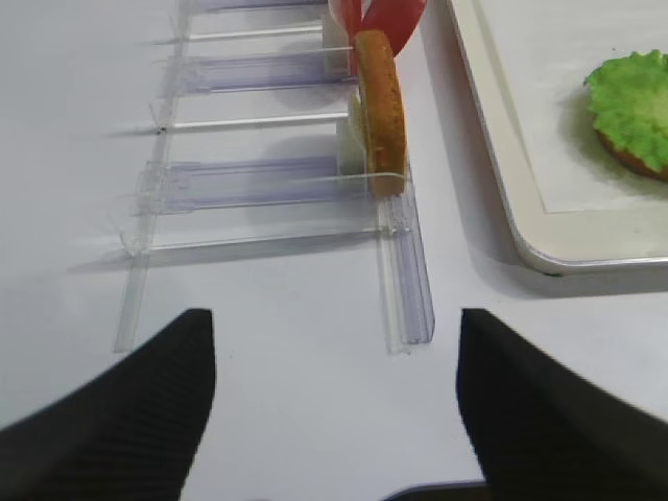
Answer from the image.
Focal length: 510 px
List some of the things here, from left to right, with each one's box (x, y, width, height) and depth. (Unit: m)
1. clear acrylic rack: [115, 0, 319, 352], 0.357 m
2. brown burger patty: [354, 30, 53, 166], 0.268 m
3. white tray: [450, 0, 218, 275], 0.321 m
4. green lettuce: [586, 50, 82, 122], 0.353 m
5. brown burger patty: [595, 130, 73, 52], 0.335 m

